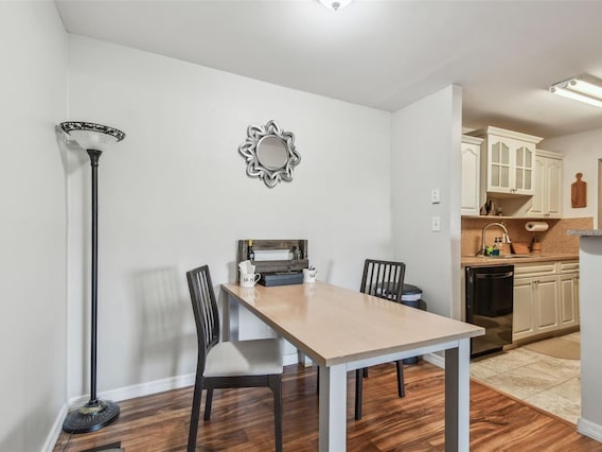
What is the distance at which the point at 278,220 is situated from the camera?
8.64ft

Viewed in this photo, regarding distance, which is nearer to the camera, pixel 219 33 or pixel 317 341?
pixel 317 341

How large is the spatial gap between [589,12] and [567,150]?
294 cm

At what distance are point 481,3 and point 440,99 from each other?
3.38 ft

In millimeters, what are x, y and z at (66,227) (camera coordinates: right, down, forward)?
(-1423, 9, 1914)

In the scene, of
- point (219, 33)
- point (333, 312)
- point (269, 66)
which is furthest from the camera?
point (269, 66)

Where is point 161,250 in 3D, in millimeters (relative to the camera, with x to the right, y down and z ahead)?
(-967, 172, 2194)

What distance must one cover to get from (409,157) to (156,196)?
2.21 m

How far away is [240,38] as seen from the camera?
6.61 ft

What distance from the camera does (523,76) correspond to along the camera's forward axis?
8.16 feet

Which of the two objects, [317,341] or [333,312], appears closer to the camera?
[317,341]

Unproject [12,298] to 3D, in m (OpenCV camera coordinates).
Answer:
(-1.07, 0.27, 1.17)

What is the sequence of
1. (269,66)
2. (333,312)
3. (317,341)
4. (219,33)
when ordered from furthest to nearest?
1. (269,66)
2. (219,33)
3. (333,312)
4. (317,341)

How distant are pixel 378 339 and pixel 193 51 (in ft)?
7.05

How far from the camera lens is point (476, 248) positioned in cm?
373

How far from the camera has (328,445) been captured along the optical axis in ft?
3.30

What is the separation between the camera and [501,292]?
2.90 m

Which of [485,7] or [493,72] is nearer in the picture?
[485,7]

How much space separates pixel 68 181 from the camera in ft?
6.37

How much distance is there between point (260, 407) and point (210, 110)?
6.87ft

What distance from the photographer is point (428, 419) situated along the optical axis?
1.87m

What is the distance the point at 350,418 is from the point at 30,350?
1663 millimetres

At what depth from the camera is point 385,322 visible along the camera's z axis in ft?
4.62
